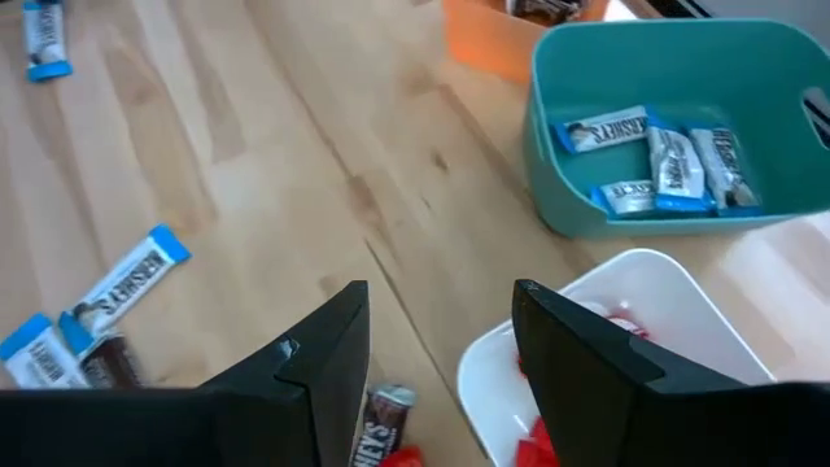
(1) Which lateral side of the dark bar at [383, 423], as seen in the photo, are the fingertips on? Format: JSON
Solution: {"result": "right"}
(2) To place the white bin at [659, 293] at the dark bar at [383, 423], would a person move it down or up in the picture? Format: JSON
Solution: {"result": "down"}
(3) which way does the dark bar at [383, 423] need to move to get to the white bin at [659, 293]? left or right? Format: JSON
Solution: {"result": "right"}
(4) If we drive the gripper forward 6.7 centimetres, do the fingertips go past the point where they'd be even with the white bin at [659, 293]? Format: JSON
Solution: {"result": false}
